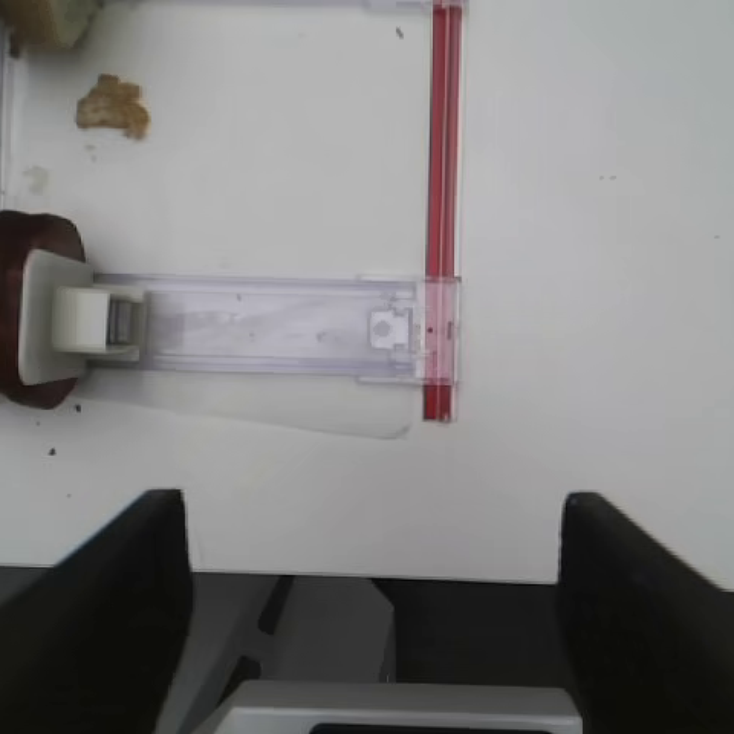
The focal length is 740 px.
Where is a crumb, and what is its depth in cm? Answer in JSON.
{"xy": [112, 106], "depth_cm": 26.9}
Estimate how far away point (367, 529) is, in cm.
26.8
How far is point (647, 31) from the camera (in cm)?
26.6
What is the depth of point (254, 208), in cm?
26.8
